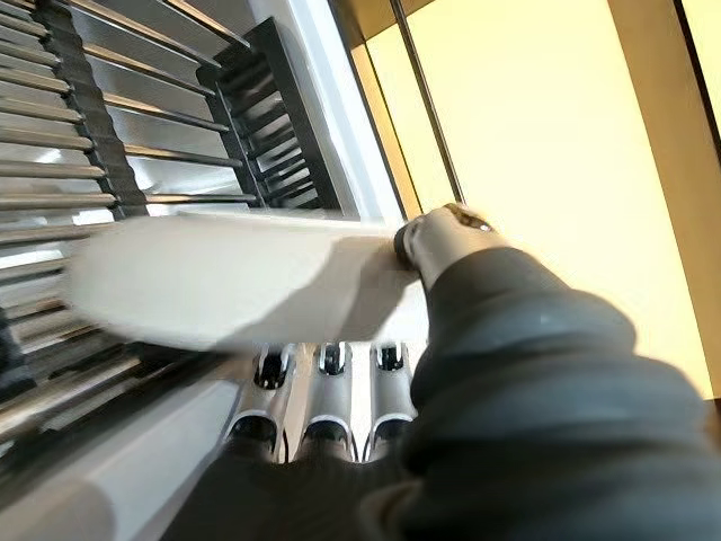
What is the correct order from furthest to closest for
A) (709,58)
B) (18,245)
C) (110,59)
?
(709,58)
(110,59)
(18,245)

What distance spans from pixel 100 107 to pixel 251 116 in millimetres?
110

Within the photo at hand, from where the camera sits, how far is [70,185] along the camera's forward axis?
173 millimetres

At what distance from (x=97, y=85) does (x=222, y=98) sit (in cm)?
9.6

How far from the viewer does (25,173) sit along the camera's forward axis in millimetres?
155

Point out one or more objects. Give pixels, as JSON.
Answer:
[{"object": "plate", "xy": [224, 277]}]

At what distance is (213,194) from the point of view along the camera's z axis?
256mm

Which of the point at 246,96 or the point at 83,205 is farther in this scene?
the point at 246,96

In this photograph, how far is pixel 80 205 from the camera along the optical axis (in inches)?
6.83

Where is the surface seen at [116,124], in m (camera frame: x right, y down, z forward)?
(-0.147, -0.093, 0.210)

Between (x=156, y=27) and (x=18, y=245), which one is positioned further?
(x=156, y=27)

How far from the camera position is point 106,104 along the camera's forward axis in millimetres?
206

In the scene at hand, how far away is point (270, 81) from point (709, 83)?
15.29 inches

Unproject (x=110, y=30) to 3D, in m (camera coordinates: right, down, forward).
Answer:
(-0.158, -0.157, 0.218)

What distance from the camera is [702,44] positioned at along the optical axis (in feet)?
1.003

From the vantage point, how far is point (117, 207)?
0.188 m

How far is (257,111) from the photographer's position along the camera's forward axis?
28.1 centimetres

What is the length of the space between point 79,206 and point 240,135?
146 millimetres
